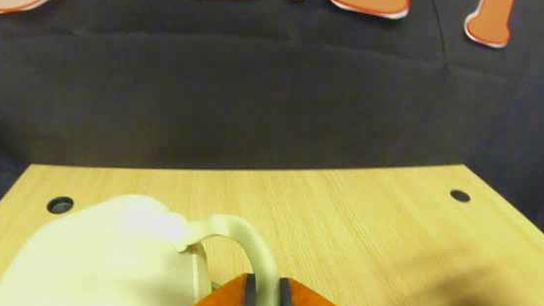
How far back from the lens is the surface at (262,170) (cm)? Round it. 71 cm
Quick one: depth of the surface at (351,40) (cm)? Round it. 50 cm
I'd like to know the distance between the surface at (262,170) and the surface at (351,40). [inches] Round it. 15 in
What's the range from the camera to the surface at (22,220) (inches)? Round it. 18 in
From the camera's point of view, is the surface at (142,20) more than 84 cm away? nope
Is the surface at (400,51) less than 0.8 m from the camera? yep
